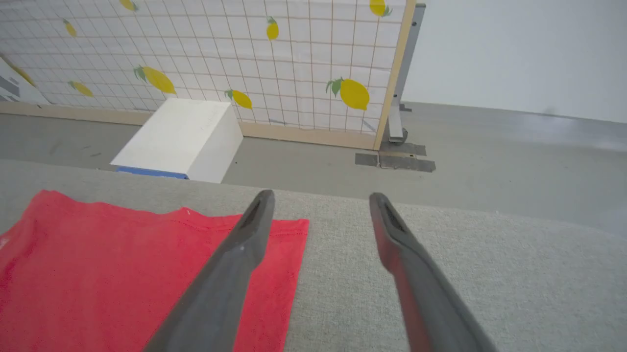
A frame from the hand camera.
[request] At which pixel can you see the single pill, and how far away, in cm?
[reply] I can't tell, because I don't see any single pill.
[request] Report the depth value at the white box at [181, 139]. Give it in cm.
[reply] Around 65.4cm.
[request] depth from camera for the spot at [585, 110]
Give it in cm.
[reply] Around 73.5cm.
